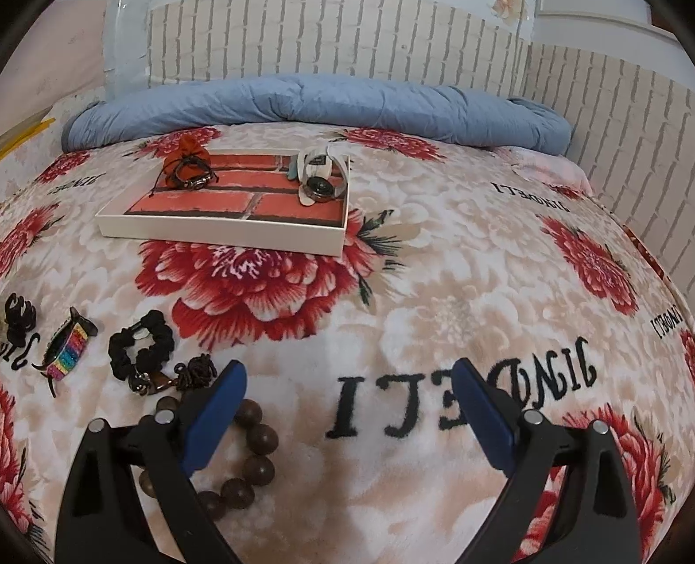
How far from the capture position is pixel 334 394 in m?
0.174

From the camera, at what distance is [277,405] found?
0.534ft

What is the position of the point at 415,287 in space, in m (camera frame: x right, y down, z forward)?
(0.066, 0.006, 0.262)

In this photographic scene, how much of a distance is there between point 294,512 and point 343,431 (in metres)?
0.063

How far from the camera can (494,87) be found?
0.950 metres

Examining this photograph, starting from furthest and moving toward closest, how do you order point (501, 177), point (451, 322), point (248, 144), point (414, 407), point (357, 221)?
point (501, 177) → point (248, 144) → point (357, 221) → point (451, 322) → point (414, 407)

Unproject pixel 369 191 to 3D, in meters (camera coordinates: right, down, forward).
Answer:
(0.034, -0.141, 0.408)

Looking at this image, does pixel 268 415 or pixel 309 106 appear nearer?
pixel 268 415

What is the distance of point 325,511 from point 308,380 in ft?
0.302

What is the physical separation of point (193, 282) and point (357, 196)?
262mm

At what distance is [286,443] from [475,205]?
43.8 centimetres

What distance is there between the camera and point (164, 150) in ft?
1.641

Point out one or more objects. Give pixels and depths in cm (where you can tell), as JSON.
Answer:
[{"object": "rainbow clip", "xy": [67, 351]}, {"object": "orange pouch", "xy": [187, 150], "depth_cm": 36.0}, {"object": "watch", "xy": [320, 186], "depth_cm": 35.1}, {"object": "black scrunchie", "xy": [140, 343]}, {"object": "white tray", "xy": [222, 234], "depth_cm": 25.8}]

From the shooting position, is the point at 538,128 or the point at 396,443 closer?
the point at 396,443

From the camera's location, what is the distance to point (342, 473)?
0.133m

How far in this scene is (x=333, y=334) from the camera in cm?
21.4

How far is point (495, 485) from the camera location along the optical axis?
0.402ft

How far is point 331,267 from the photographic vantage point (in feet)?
0.896
